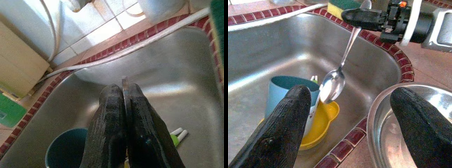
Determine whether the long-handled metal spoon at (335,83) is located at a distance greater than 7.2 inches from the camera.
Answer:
yes
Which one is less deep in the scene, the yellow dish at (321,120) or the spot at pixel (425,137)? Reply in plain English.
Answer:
The spot at pixel (425,137) is nearer the lens.
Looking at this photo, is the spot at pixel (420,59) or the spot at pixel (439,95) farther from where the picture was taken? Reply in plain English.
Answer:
It would be the spot at pixel (420,59).
